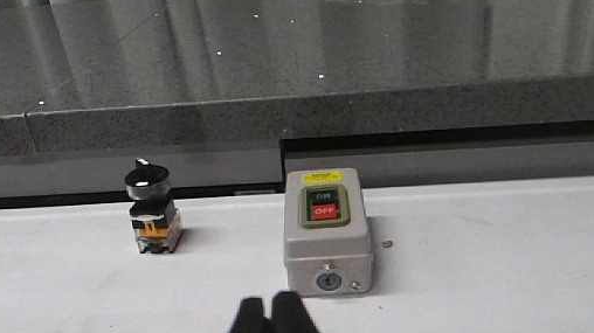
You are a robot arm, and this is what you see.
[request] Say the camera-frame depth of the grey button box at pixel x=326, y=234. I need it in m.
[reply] ~0.373 m
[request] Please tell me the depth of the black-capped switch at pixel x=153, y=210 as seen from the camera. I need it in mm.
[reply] ~442 mm
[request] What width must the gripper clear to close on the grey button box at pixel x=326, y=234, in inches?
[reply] ~2.2 in
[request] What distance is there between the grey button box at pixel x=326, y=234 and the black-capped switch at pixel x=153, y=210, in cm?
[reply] ~14.5 cm
